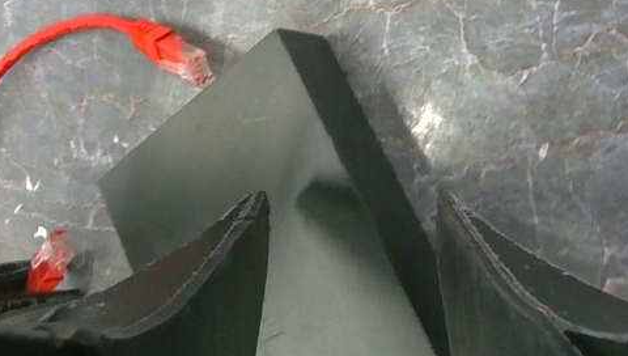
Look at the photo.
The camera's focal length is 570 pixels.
How much distance separates the camera from the spot at (475, 115)? Measure in mm. Answer: 155 millimeters.
What is the depth value of the spot at (377, 314)? Measure in mm. Answer: 150 millimeters.
Straight-line distance, the spot at (281, 219) to the spot at (236, 94)? Measure in mm. Answer: 39 millimeters.
Which is the more distant of the spot at (236, 94) and the spot at (622, 135)? Answer: The spot at (236, 94).
